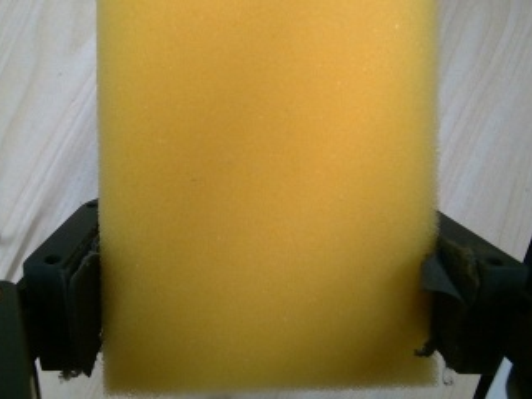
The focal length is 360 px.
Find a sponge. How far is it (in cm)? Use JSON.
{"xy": [268, 95], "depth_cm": 7.0}
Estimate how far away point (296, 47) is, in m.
0.069
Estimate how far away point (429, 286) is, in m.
0.073
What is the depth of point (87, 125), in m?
0.179
